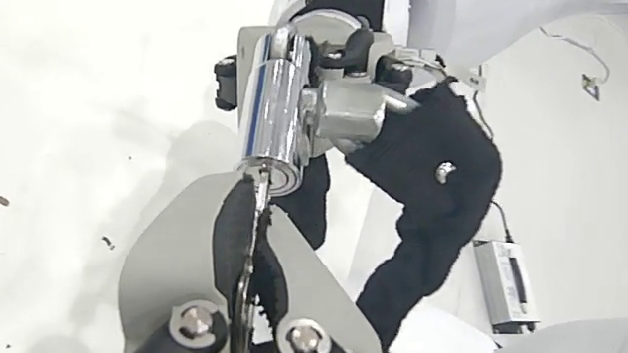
[request] Does the polished chrome cylinder near (x=273, y=120) stretch wider than 0.008 m?
A. Yes
B. No
[reply] A
[request] I want to know how far the polished chrome cylinder near (x=273, y=120) is from the camera.
A. 0.08 m
B. 0.13 m
[reply] B
